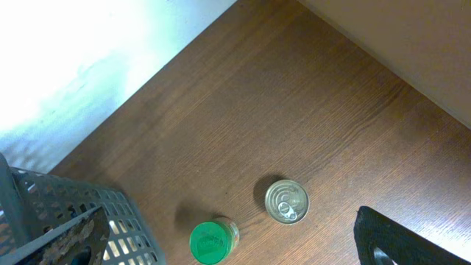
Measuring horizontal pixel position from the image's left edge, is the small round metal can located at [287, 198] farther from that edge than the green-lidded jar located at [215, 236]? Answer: yes
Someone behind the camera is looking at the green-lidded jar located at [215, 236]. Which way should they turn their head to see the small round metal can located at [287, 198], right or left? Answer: right
